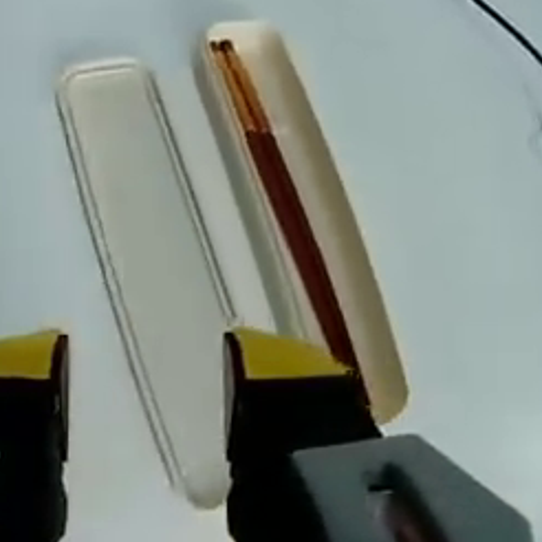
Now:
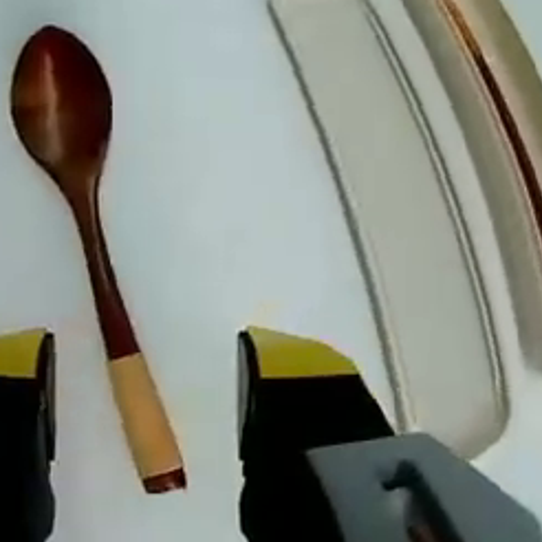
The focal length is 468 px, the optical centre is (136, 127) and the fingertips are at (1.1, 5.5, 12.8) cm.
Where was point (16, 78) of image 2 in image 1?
out of view
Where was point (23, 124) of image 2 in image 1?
out of view
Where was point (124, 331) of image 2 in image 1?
out of view
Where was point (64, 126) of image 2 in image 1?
out of view
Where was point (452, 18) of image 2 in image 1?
[241, 97]
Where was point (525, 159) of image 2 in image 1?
[303, 226]
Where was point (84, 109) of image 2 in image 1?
out of view
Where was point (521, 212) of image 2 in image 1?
[283, 282]
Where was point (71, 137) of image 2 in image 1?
out of view
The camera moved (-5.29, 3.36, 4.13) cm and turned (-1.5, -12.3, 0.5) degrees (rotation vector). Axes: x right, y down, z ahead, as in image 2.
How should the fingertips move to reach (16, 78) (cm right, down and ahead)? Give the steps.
Match in image 1: out of view, so can't triangulate
Depth by eye ≈ 18.6 cm
Right of the camera = (x - centre x) * depth / focal length = (16 - 136) * 18.6 / 468 = -4.8 cm
Down from the camera = (y - centre y) * depth / focal length = (78 - 127) * 18.6 / 468 = -1.9 cm
Offset = (right, down, depth) - fingertips = (-4.8, -1.9, 18.6) - (1.1, 5.5, 12.8) = (-5.9, -7.4, 5.8) cm
Between the fingers? no
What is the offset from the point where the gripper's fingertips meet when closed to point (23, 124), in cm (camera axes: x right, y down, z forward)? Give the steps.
Match in image 1: out of view, so can't triangulate
Depth by eye ≈ 18.0 cm
Right of the camera ≈ -4.5 cm
Down from the camera ≈ -0.1 cm
Offset = (right, down, depth) - fingertips = (-4.5, -0.1, 18.0) - (1.1, 5.5, 12.8) = (-5.6, -5.6, 5.2) cm
Between the fingers? no
